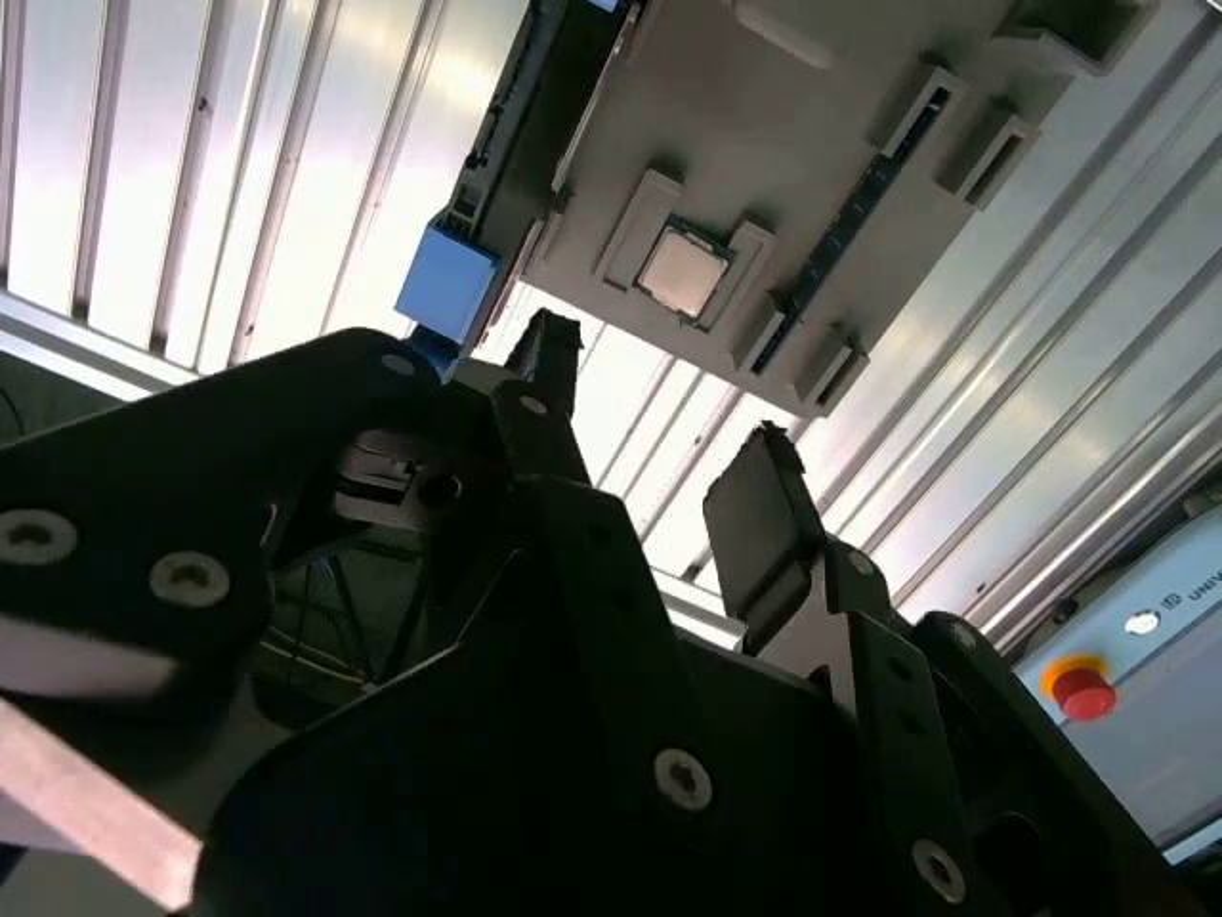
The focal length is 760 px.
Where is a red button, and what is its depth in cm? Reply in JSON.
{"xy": [1083, 692], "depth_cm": 40.8}
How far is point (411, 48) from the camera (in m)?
0.32
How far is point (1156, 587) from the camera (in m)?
0.39
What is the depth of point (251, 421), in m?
0.08
